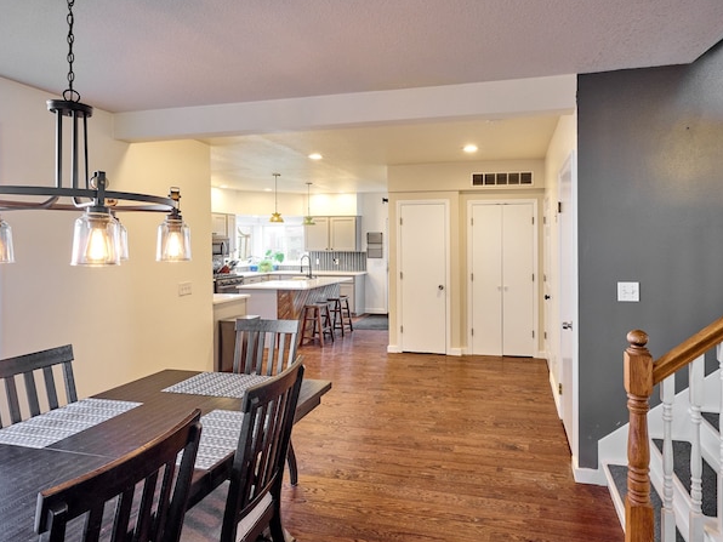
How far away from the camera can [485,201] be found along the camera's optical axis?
6198 millimetres

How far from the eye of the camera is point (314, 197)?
10064 millimetres

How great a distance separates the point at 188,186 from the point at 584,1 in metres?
3.55

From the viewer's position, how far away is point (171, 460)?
114cm

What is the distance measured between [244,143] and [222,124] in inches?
59.3

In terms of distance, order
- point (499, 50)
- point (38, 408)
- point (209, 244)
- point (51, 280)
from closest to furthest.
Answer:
point (38, 408), point (499, 50), point (51, 280), point (209, 244)

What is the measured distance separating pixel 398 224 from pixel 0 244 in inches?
201

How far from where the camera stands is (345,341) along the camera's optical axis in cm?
735

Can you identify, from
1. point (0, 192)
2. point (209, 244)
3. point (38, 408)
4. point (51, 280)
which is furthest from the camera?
point (209, 244)

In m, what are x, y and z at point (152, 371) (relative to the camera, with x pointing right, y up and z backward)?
(-1.74, -0.84, -4.00)

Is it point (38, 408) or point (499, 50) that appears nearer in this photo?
point (38, 408)

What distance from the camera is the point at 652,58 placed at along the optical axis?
2.61m

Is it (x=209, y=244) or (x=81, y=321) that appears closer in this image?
(x=81, y=321)

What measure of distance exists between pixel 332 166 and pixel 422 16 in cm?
447

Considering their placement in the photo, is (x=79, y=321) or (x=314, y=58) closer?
(x=314, y=58)

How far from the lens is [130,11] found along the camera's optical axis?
204cm

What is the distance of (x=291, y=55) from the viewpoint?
2547 mm

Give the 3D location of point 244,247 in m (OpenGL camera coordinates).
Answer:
(-2.55, 0.50, -10.43)

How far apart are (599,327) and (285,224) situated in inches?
330

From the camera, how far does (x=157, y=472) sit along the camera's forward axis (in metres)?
1.08

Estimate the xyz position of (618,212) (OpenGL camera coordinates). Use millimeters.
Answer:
(1521, 346, -2848)

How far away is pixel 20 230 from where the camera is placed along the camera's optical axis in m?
2.96

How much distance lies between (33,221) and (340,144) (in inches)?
115
